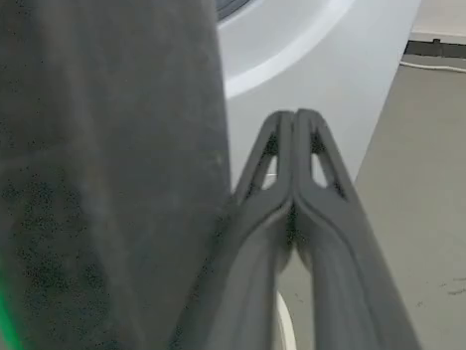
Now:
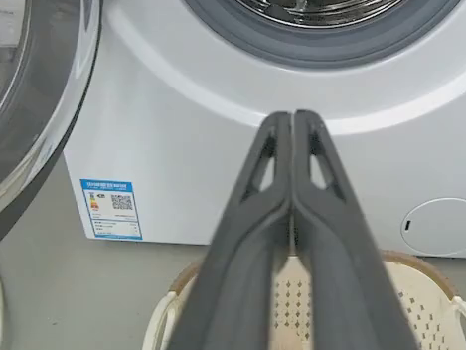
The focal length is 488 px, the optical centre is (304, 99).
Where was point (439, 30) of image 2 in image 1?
[255, 3]
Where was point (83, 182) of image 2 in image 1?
out of view
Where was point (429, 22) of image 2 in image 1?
out of view
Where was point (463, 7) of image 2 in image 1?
out of view
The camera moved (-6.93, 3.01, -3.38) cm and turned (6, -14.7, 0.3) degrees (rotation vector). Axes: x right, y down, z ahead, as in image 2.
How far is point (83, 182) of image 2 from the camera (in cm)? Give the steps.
Match in image 1: out of view, so can't triangulate
Depth by eye ~ 62.6 cm
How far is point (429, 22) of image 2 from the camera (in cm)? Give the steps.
Match in image 1: out of view, so can't triangulate
Depth by eye ~ 51.7 cm
